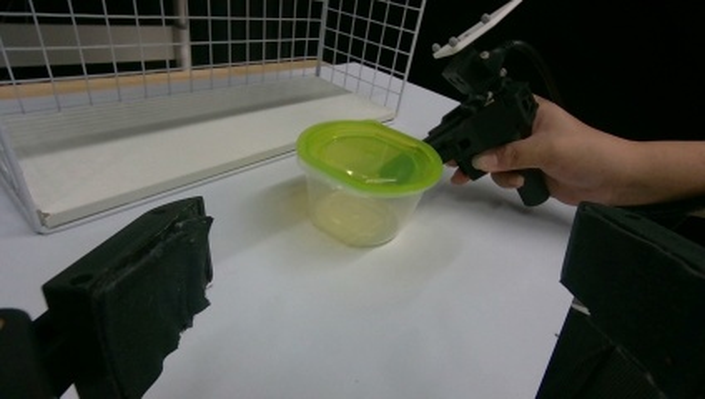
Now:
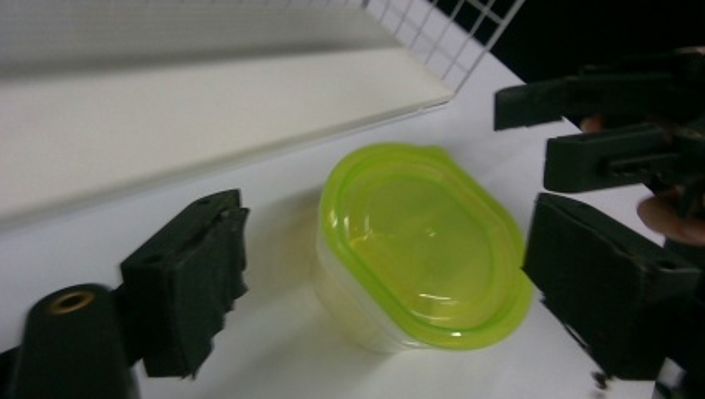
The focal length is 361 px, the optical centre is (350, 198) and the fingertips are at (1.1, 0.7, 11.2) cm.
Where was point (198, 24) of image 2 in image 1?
[203, 101]
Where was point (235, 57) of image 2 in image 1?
[231, 113]
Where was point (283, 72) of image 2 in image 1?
[266, 116]
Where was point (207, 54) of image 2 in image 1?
[211, 114]
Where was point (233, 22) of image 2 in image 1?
[226, 97]
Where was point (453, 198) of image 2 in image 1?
[384, 141]
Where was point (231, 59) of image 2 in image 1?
[229, 114]
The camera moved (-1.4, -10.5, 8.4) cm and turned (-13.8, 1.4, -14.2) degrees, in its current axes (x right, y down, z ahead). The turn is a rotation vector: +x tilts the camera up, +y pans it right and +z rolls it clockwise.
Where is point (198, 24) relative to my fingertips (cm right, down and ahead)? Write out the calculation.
Match in image 1: (203, 101)
Lens distortion: small
With the camera's turn undone = (203, 101) rotated by (13.8, -1.4, 14.2) degrees = (218, -42)
Parallax in y = -42 - 24 = -66 px
Pixels from centre = -42 - 198 = -240 px
Depth = (focal length * move down - pixels from centre * move ahead) / parallax = (361 * (-10.5) - (-240) * 8.4) / (-66) = (-3790.5 - (-2016)) / (-66) = -1774.5 / (-66) = 26.9 cm
Right of the camera: about -11.4 cm
Down from the camera: about -13.1 cm
Offset = (right, down, depth) - fingertips = (-11.4, -13.1, 26.9) - (1.1, 0.7, 11.2) = (-12.5, -13.8, 15.7) cm
Between the fingers? no
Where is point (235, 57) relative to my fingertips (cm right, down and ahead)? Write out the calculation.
Match in image 1: (231, 113)
Lens distortion: small
With the camera's turn undone = (231, 113) rotated by (13.8, -1.4, 14.2) degrees = (247, -19)
Parallax in y = -19 - 57 = -76 px
Pixels from centre = -19 - 198 = -217 px
Depth = (focal length * move down - pixels from centre * move ahead) / parallax = (361 * (-10.5) - (-217) * 8.4) / (-76) = (-3790.5 - (-1822.8)) / (-76) = -1967.7 / (-76) = 25.9 cm
Right of the camera = (x - centre x) * depth / focal length = (235 - 350) * 25.9 / 361 = -8.3 cm
Down from the camera = (y - centre y) * depth / focal length = (57 - 198) * 25.9 / 361 = -10.1 cm
Offset = (right, down, depth) - fingertips = (-8.3, -10.1, 25.9) - (1.1, 0.7, 11.2) = (-9.4, -10.8, 14.7) cm
Between the fingers? no
